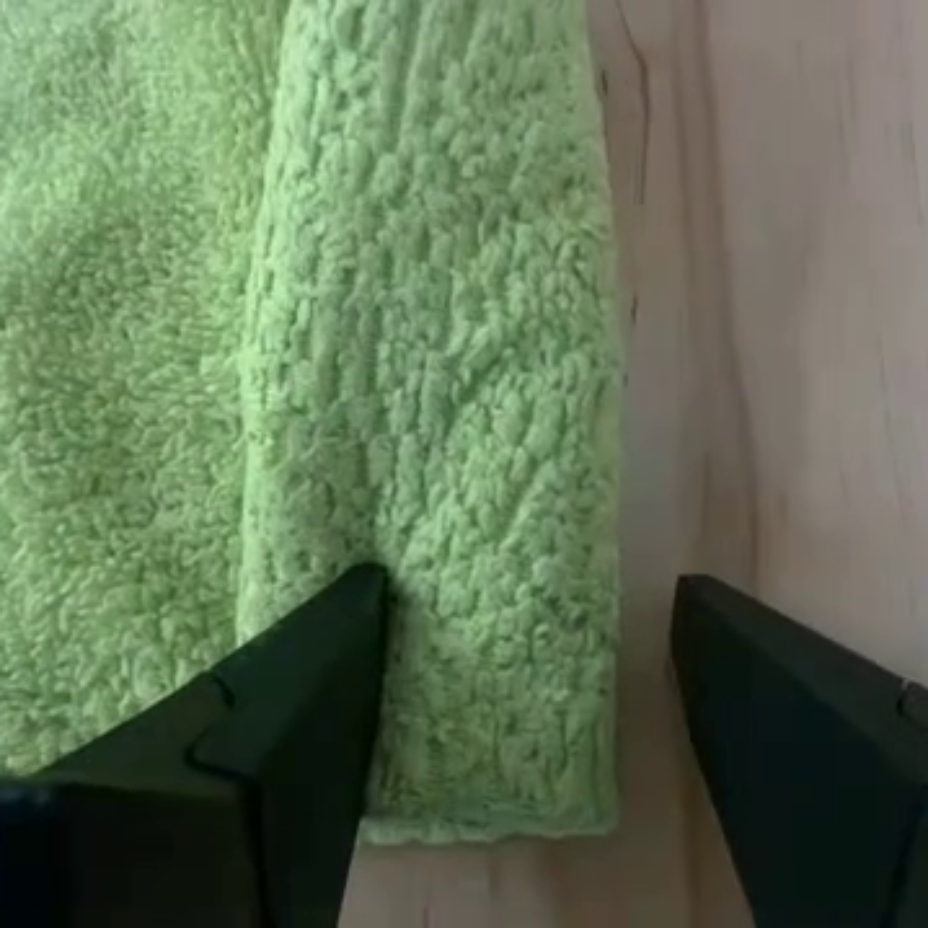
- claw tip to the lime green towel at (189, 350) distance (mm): 60
